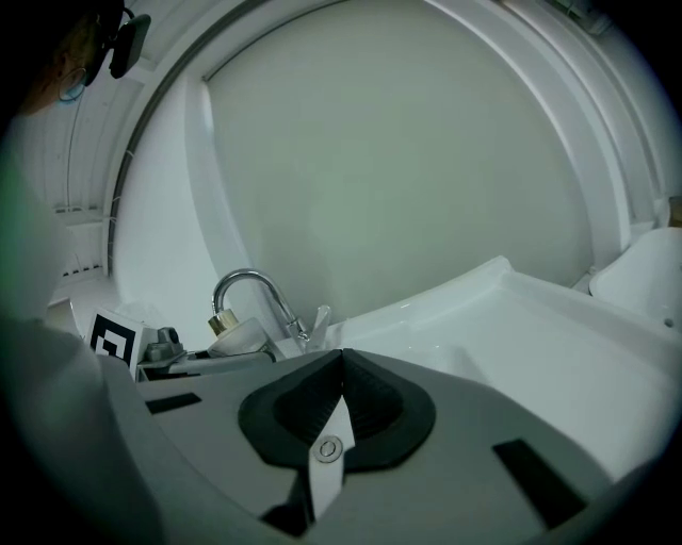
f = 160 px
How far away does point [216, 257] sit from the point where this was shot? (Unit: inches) ~18.7 inches
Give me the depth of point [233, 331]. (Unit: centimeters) ~14.1 centimeters
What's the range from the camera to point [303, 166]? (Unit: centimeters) ~49.0 centimeters
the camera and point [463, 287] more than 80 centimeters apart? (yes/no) No
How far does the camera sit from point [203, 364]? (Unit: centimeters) ~9.2 centimeters
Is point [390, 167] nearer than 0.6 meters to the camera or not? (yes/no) Yes
